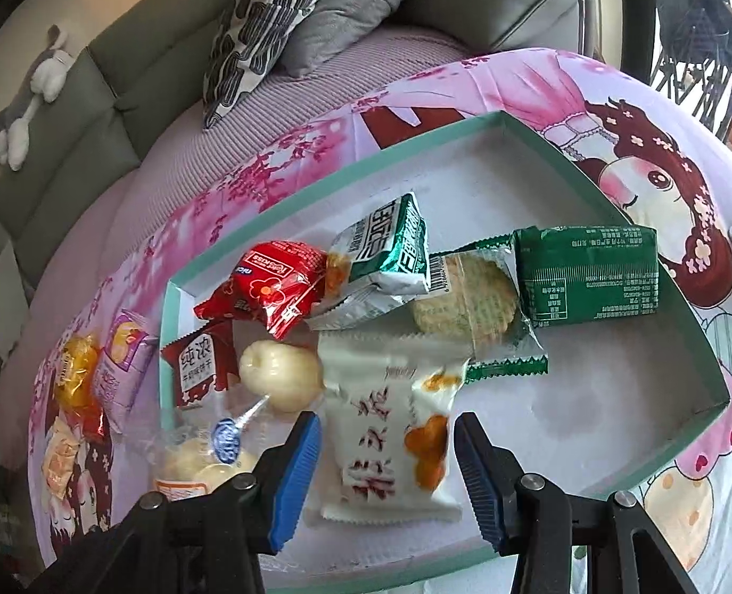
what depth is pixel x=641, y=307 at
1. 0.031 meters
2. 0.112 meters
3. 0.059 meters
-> 2.
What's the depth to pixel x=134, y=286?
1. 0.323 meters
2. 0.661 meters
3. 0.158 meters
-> 1.
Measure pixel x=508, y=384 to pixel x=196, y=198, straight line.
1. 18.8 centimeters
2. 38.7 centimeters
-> 2.
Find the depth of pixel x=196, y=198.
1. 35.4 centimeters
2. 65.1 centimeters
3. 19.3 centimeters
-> 1.
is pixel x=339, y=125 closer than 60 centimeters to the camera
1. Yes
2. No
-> 1.
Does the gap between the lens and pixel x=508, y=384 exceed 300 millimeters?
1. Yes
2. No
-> 2.
